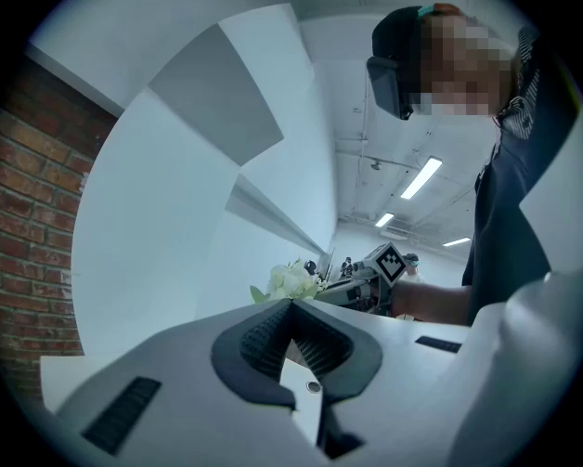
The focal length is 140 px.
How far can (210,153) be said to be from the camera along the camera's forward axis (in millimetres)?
372

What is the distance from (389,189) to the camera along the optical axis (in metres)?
2.868

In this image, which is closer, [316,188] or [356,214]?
[316,188]

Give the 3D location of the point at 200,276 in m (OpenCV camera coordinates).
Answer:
(-0.337, 0.159, 0.461)

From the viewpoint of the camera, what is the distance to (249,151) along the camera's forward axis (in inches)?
17.93

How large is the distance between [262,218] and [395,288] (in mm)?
968

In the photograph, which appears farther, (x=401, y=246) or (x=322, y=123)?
(x=401, y=246)

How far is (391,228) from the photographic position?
4.399 metres

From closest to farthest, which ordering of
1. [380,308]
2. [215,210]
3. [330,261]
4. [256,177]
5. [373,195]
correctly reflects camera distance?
[380,308], [215,210], [256,177], [373,195], [330,261]

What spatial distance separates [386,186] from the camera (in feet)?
9.131

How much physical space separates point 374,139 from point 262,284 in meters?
2.581

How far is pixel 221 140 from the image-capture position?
1.221 ft

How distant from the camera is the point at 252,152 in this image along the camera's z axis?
0.463m

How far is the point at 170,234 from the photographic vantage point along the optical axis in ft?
1.088

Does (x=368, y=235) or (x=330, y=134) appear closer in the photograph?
(x=330, y=134)

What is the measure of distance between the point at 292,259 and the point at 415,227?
473.0 cm

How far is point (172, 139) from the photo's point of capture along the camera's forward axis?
0.257 metres

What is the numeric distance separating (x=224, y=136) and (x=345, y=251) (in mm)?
4705

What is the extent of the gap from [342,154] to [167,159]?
2.639m

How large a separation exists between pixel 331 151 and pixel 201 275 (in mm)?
2344

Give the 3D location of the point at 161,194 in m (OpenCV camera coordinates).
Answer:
(-0.337, -0.102, 0.284)

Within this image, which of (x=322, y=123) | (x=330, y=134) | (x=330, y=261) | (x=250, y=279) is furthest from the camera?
(x=330, y=261)

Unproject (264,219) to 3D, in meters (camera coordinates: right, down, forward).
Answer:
(-0.215, -0.109, 1.089)
